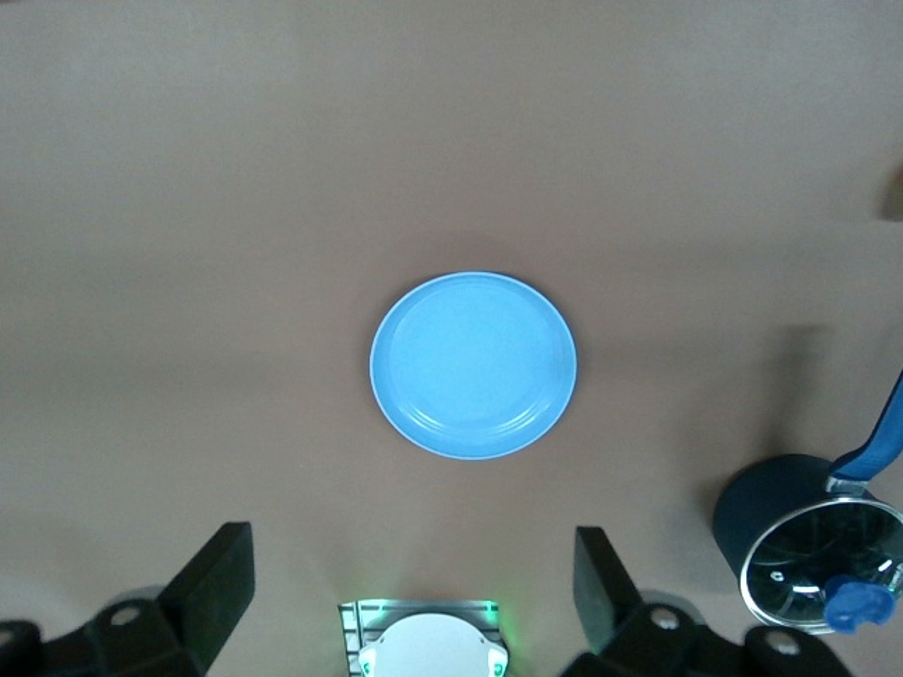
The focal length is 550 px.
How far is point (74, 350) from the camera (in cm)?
55.0
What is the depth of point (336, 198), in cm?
49.1
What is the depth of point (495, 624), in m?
0.67
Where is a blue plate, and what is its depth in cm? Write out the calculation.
Location: (471, 356)
Opposite edges: (370, 366), (574, 366)
Span in pixels = 574 − 370 = 204 px
Physical span ≈ 19.9 cm
Distance from the camera = focal length × physical span ÷ span in pixels = 550 × 19.9 ÷ 204 = 53.7 cm
